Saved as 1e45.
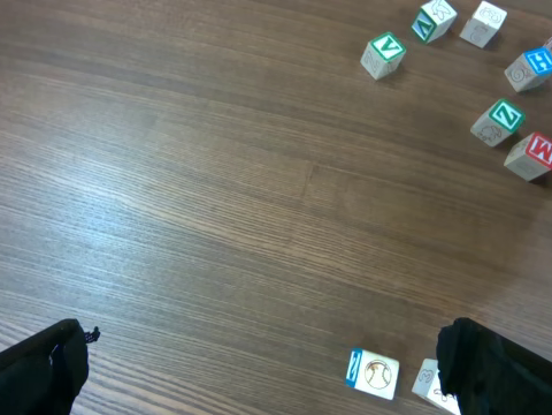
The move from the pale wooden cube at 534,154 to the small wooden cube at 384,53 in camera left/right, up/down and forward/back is 13.6 centimetres to the left, 10.8 centimetres up and 2.8 centimetres forward.
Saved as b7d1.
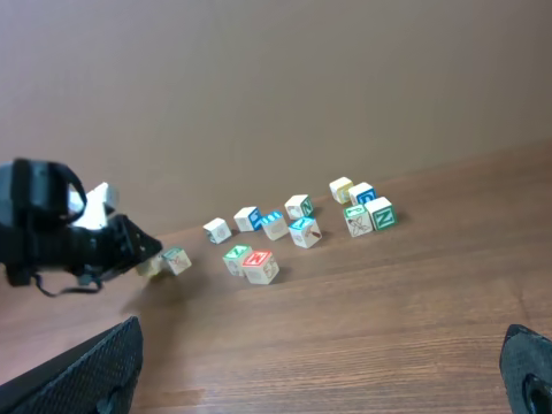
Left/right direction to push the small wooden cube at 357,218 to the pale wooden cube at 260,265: left.
